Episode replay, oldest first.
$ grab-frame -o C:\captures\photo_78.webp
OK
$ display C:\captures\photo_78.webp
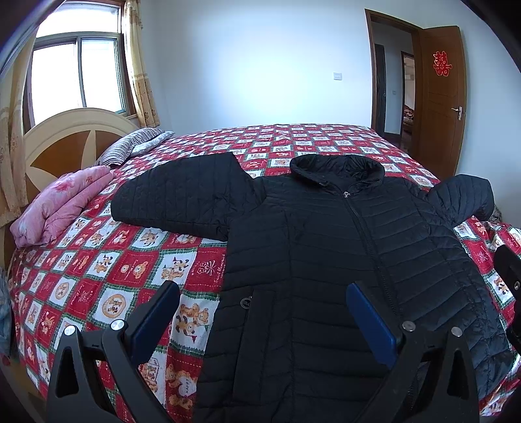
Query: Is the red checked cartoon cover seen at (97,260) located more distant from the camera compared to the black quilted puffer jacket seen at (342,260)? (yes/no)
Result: yes
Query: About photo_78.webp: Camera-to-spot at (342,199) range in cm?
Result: around 40.6 centimetres
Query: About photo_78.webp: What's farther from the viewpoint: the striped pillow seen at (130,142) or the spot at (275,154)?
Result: the striped pillow seen at (130,142)
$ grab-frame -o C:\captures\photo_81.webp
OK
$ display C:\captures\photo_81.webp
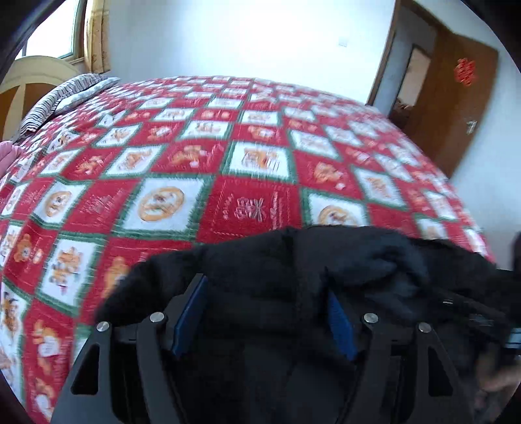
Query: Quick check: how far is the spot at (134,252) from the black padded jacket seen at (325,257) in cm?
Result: around 15.5 centimetres
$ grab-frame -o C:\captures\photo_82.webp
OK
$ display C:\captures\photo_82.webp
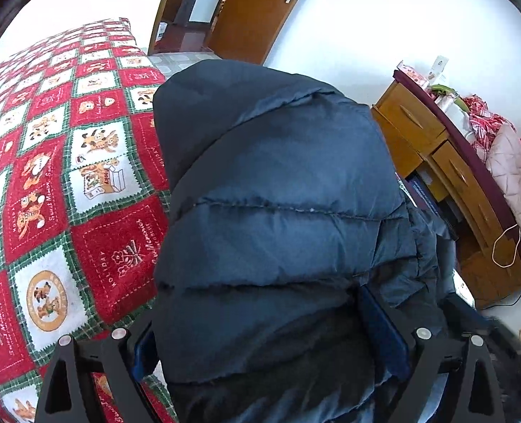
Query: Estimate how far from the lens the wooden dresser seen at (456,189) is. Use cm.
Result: around 62.0 centimetres
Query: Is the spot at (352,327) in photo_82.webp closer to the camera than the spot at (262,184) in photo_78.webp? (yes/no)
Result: yes
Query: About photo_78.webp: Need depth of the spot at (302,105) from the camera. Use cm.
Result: around 186.4 centimetres
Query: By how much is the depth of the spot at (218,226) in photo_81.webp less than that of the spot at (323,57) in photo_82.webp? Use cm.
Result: 117.9 centimetres
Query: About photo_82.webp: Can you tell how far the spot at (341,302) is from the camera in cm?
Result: around 9.1 centimetres
